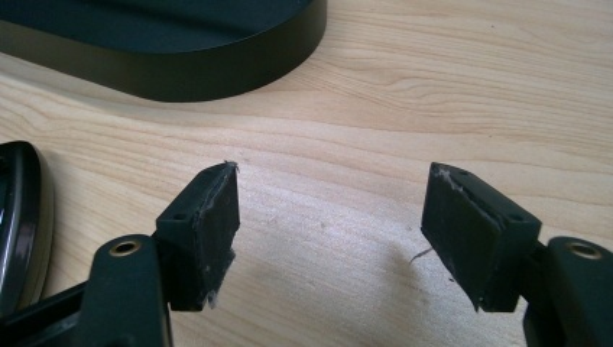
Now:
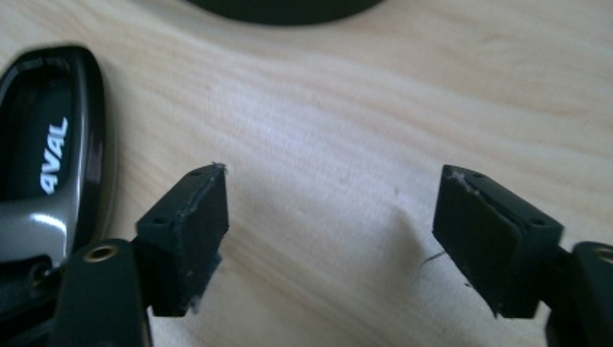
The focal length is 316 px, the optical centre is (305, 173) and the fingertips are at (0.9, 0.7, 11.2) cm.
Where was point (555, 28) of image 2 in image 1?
[450, 65]
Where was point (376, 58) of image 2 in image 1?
[295, 112]
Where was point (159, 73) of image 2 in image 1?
[100, 155]
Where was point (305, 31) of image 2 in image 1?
[230, 100]
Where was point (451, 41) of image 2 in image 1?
[361, 88]
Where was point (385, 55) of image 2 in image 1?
[303, 109]
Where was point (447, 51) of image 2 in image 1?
[358, 97]
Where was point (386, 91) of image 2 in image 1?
[308, 139]
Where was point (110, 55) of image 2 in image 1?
[55, 147]
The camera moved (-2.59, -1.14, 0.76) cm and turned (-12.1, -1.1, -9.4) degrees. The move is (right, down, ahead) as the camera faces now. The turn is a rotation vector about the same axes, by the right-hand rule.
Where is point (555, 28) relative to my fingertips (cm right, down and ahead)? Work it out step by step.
Same point in image 1: (450, 65)
Lens distortion: small
Corrected for the turn = (450, 65) rotated by (12.1, 1.1, 9.4) degrees = (495, 12)
Parallax in x = 495 - 555 = -60 px
Pixels from centre = 495 - 305 = 190 px
Depth = (focal length * move right - pixels from centre * move ahead) / parallax = (316 * (-2.59) - 190 * 0.76) / (-60) = (-818.44 - 144.4) / (-60) = -962.84 / (-60) = 16.0 cm
Right of the camera ≈ 12.8 cm
Down from the camera ≈ -7.4 cm
Offset = (right, down, depth) - fingertips = (12.8, -7.4, 16.0) - (0.9, 0.7, 11.2) = (11.9, -8.1, 4.8) cm
Is that point where the fingertips would close? no
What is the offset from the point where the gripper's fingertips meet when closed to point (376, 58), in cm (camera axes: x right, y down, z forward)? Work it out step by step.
Same point in image 1: (295, 112)
Lens distortion: small
Corrected for the turn = (295, 112) rotated by (12.1, 1.1, 9.4) degrees = (317, 39)
Parallax in x = 317 - 376 = -59 px
Pixels from centre = 317 - 305 = 12 px
Depth = (focal length * move right - pixels from centre * move ahead) / parallax = (316 * (-2.59) - 12 * 0.76) / (-59) = (-818.44 - 9.12) / (-59) = -827.56 / (-59) = 14.0 cm
Right of the camera = (x - centre x) * depth / focal length = (376 - 305) * 14.0 / 316 = 3.1 cm
Down from the camera = (y - centre y) * depth / focal length = (58 - 173) * 14.0 / 316 = -5.1 cm
Offset = (right, down, depth) - fingertips = (3.1, -5.1, 14.0) - (0.9, 0.7, 11.2) = (2.2, -5.8, 2.8) cm
Is that point where the fingertips would close? no
